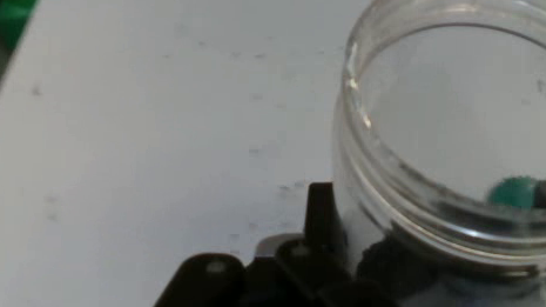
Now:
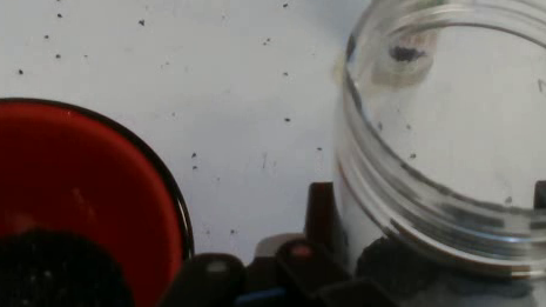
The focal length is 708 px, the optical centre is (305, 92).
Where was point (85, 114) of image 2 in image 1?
out of view
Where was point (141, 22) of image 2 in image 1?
hidden
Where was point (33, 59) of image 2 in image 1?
hidden
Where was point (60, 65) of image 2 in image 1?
hidden
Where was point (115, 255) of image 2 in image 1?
out of view
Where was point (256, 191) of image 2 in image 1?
out of view
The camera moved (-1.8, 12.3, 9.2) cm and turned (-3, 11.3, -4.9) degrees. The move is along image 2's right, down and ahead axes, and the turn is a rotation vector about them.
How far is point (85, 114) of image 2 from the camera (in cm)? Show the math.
Match in image 1: out of view, so can't triangulate
Estimated depth ≈ 28.6 cm
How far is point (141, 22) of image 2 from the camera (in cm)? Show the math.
Match in image 1: hidden, so can't triangulate
Estimated depth ≈ 40.0 cm
